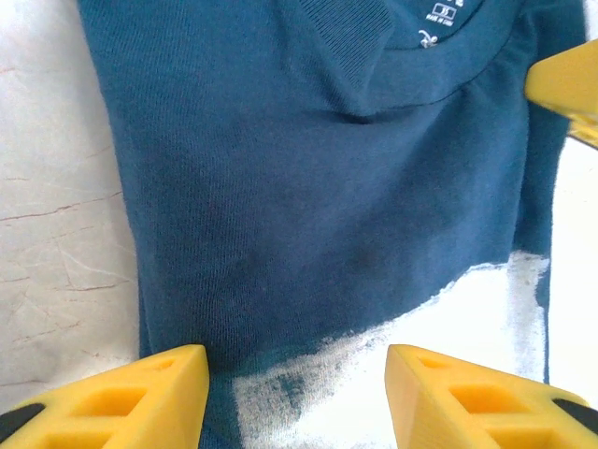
- Guess how far the navy cloth seen at x=308, y=187 is from the lens.
- 0.127 m
- What's the depth to the spot at x=457, y=138?
- 0.161 m
- what is distance of the spot at x=108, y=88 to the camera
- 0.096 m
- Looking at this photo, what's the depth of the spot at x=192, y=414?
- 0.082 m
- Find the depth of the spot at x=253, y=128.
- 0.116 m
